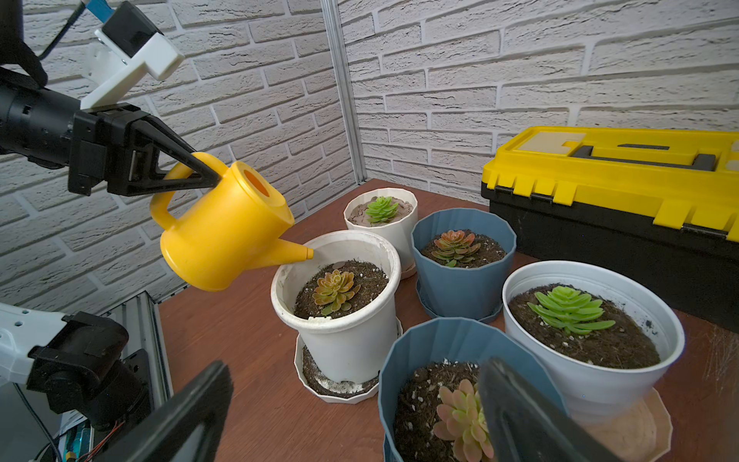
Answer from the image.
Estimate the straight-line distance from the gripper tips to the succulent seen at (x=334, y=290).
=> I'd put it at 0.256 m.
